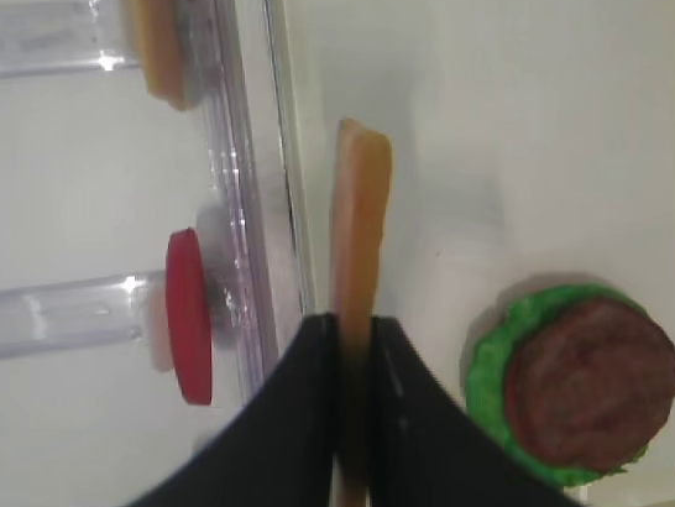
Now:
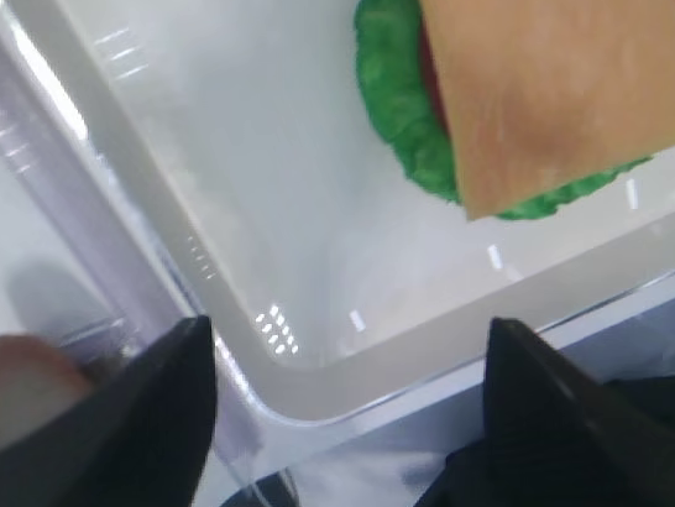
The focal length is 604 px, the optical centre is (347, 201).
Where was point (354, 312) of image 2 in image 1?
out of view
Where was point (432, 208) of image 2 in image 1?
hidden
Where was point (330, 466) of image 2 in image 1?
out of view
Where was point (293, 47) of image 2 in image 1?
[423, 346]
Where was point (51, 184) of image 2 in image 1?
[255, 393]
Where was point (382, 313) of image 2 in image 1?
out of view
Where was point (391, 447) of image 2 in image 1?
out of view
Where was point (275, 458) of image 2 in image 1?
out of view
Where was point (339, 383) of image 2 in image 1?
out of view
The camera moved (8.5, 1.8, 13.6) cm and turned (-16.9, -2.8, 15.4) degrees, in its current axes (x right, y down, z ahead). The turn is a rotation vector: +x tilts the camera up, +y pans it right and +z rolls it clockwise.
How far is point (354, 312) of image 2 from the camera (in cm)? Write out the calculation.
Same point in image 1: out of view, so can't triangulate
Depth by eye ~ 25.3 cm
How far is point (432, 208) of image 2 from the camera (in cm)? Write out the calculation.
Same point in image 1: hidden, so can't triangulate
Depth by eye ~ 24.1 cm
